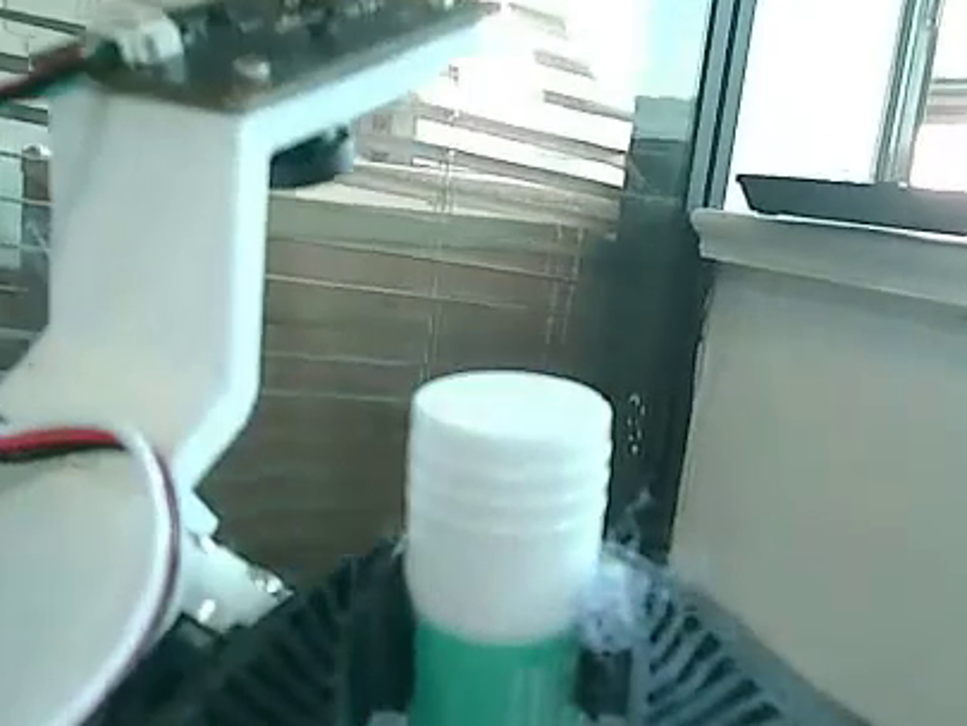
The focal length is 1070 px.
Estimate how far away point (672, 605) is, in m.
0.113
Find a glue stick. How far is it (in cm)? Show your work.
Position in the image: (543, 531)
Edge pixels: (416, 651), (575, 659)
Span in pixels = sqrt((575 - 416)**2 + (659 - 651)**2) = 159 px
Actual span ~ 1.7 cm
Depth = focal length * actual span / span in pixels = 1070 * 1.7 / 159 = 11.4 cm
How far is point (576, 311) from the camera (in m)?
0.714
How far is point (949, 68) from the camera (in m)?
0.857
